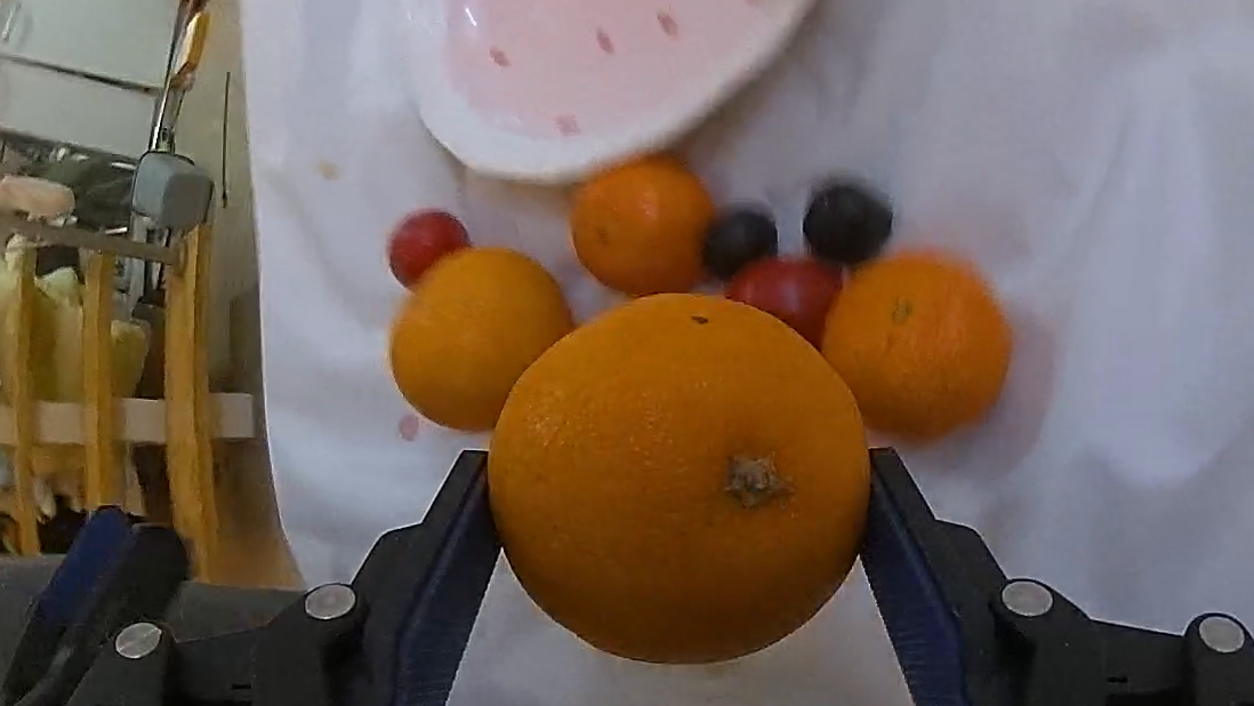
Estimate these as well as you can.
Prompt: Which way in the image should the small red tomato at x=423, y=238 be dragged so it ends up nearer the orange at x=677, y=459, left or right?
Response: Right

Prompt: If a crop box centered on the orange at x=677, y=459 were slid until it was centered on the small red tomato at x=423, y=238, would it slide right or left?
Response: Left

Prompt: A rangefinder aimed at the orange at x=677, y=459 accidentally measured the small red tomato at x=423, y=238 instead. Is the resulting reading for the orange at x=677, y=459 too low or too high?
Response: Too high

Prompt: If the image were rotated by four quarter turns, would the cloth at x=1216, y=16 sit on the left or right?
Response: Right

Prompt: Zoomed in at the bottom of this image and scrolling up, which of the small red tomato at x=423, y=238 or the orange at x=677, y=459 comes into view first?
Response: The orange

